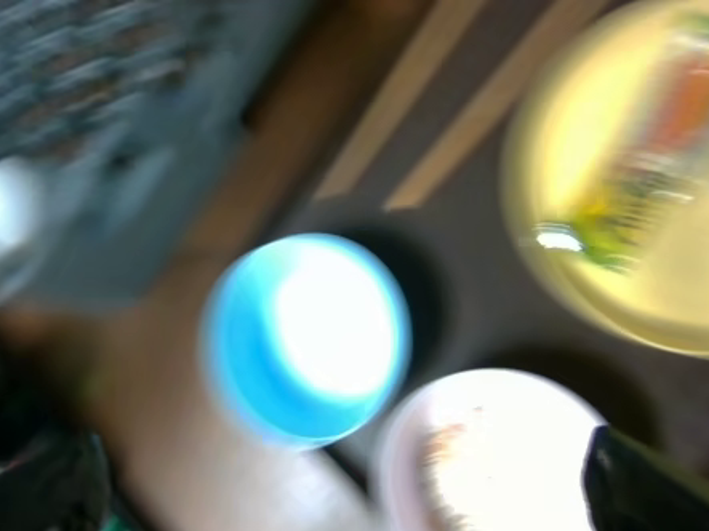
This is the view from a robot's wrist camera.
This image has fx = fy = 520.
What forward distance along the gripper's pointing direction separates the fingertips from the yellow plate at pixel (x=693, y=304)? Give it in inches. roughly 6.7 inches
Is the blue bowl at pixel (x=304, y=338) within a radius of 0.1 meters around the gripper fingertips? no
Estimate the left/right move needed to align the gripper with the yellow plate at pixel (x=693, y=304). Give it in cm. right by 18.6 centimeters
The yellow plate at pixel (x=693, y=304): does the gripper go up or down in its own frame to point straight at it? down
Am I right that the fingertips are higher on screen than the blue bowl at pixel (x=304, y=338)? no
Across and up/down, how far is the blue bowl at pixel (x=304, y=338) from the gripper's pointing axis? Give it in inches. left by 0.8 inches, down by 4.0 inches
